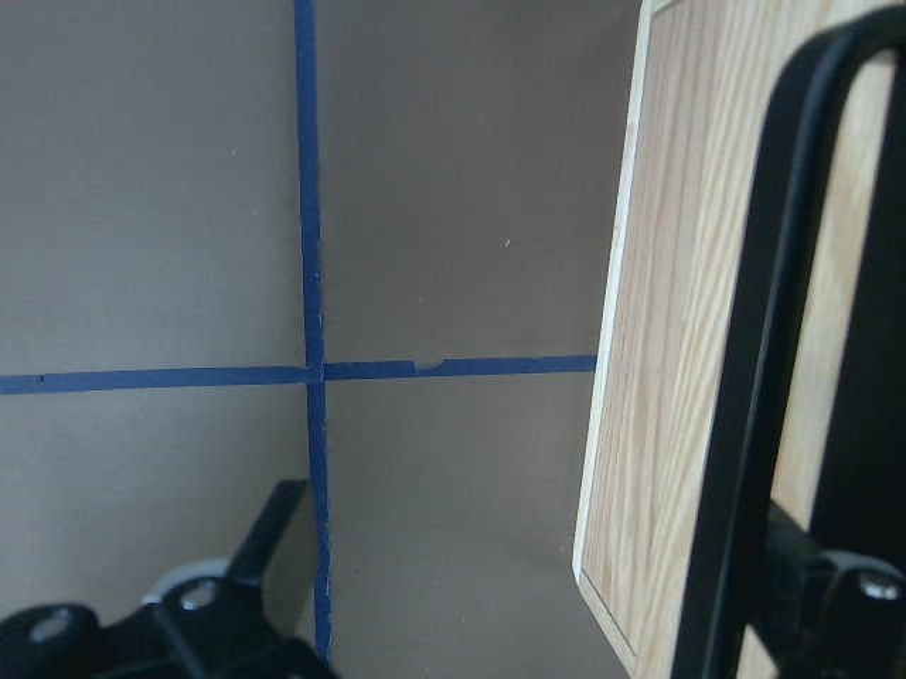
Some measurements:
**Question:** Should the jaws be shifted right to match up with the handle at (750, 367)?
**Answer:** yes

